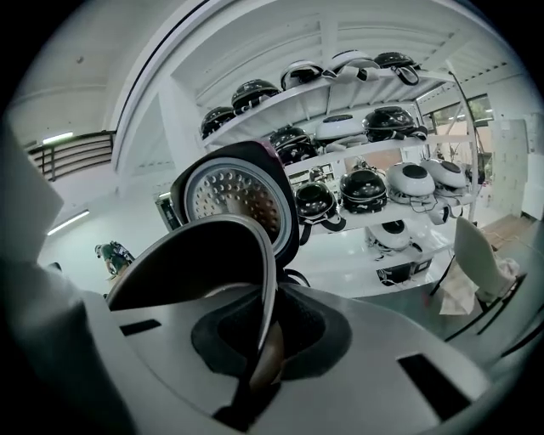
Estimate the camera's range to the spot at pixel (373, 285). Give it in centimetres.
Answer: 110.3 cm
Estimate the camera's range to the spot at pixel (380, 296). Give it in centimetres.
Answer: 99.5 cm
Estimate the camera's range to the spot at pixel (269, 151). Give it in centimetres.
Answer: 17.0 cm
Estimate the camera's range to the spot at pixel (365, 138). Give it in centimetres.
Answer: 56.0 cm
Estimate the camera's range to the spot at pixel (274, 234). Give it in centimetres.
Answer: 26.5 cm
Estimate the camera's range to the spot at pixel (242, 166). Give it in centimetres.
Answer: 19.4 cm
